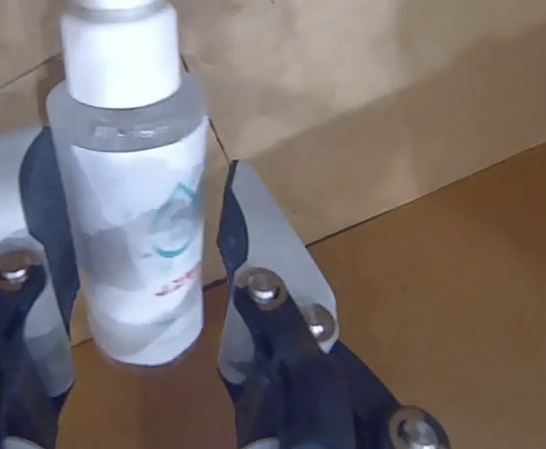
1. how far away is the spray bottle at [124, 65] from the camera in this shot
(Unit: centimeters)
about 9.2cm
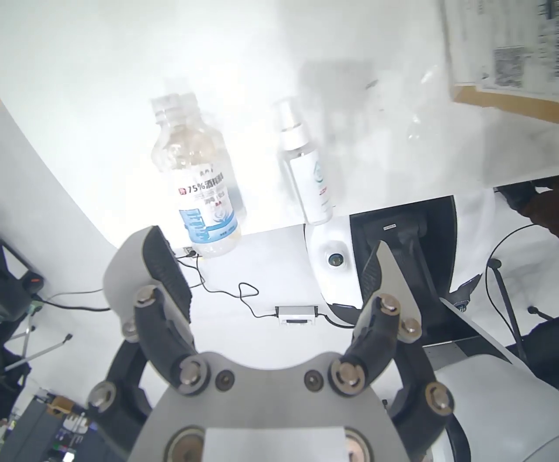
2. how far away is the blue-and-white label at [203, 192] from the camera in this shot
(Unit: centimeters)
about 22.3cm
